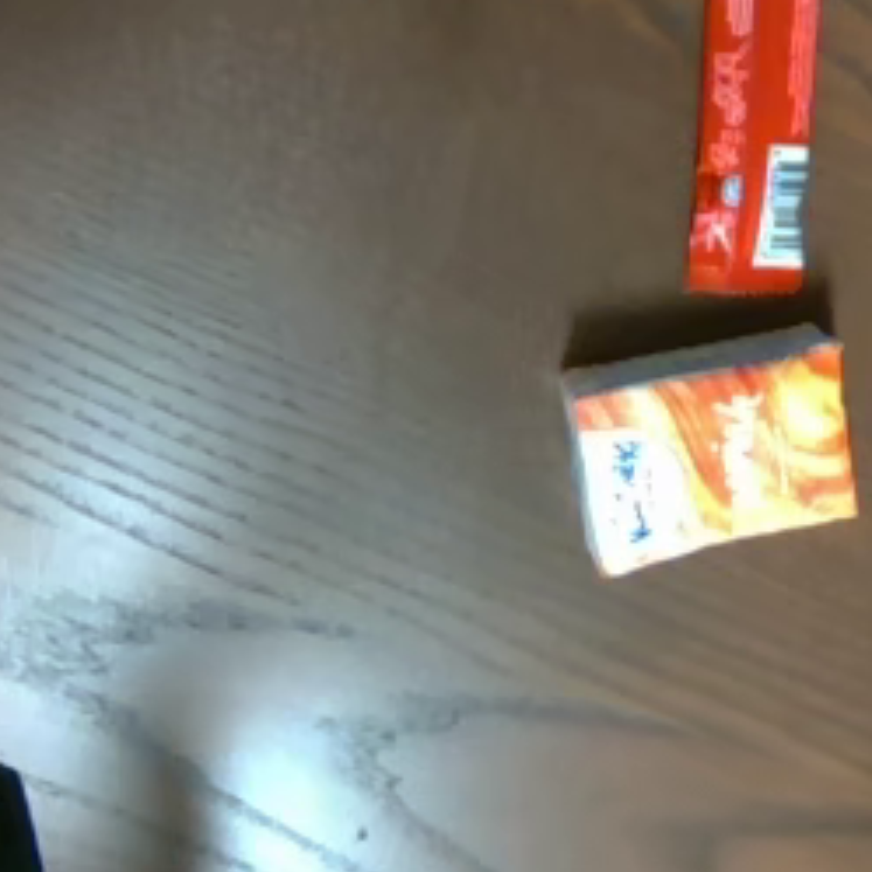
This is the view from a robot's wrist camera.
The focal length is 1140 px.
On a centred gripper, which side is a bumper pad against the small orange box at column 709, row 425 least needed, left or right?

left

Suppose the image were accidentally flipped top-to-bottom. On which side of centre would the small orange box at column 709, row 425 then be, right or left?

right

